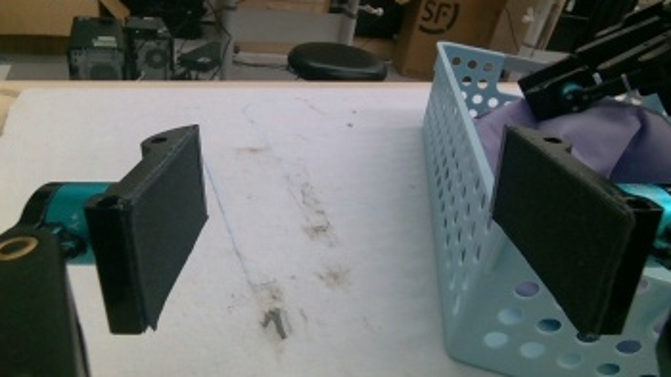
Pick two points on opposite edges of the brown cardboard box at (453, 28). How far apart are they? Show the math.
Physical size ≈ 56.6 cm
Opposite edges: (404, 15), (489, 38)
Size in the image = √((489 − 404)² + (38 − 15)²) = 88 px
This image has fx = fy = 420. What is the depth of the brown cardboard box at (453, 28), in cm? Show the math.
Depth = focal length × physical size ÷ size in the image = 420 × 56.6 ÷ 88 = 270.1 cm
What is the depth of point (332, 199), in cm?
28.4
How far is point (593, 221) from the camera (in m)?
0.07
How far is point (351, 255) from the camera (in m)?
0.24
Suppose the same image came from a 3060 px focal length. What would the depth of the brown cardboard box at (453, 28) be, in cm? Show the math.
Depth = focal length × physical size ÷ size in the image = 3060 × 56.6 ÷ 88 = 1968.1 cm
